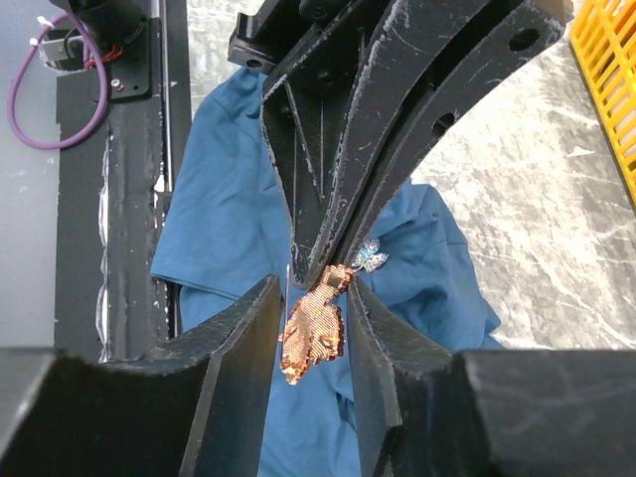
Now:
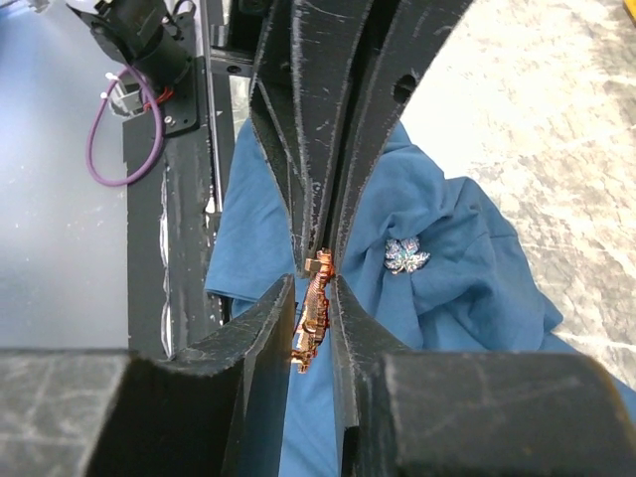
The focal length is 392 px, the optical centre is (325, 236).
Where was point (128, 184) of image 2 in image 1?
[61, 149]
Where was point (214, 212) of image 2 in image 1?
[163, 191]
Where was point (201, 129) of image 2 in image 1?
[153, 99]
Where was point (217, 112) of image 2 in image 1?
[171, 83]
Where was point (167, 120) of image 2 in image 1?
[114, 83]
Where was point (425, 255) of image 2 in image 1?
[384, 256]
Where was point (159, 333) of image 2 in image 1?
[93, 318]
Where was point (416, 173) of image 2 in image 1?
hidden
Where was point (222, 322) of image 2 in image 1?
[167, 309]
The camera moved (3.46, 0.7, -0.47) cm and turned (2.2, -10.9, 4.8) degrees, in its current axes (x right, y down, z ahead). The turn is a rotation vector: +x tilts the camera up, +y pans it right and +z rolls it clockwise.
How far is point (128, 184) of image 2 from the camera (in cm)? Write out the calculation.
Same point in image 1: (61, 149)
Lens distortion: small
Without the rotation = (61, 149) rotated by (-2.2, 10.9, -4.8) degrees = (154, 190)
Shift in x = 154 − 128 = 26 px
Pixels from centre = 154 − 325 = -171 px
Depth = (focal length × move right − pixels from centre × move ahead) ÷ shift = (392 × 3.46 − (-171) × (-0.47)) ÷ 26 = (1356.32 − 80.37) ÷ 26 = 1275.95 ÷ 26 = 49.1 cm
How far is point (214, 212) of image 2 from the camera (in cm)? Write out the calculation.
Same point in image 1: (163, 191)
Lens distortion: small
Without the rotation = (163, 191) rotated by (-2.2, 10.9, -4.8) degrees = (243, 218)
Shift in x = 243 − 214 = 29 px
Pixels from centre = 243 − 325 = -82 px
Depth = (focal length × move right − pixels from centre × move ahead) ÷ shift = (392 × 3.46 − (-82) × (-0.47)) ÷ 29 = (1356.32 − 38.54) ÷ 29 = 1317.78 ÷ 29 = 45.4 cm
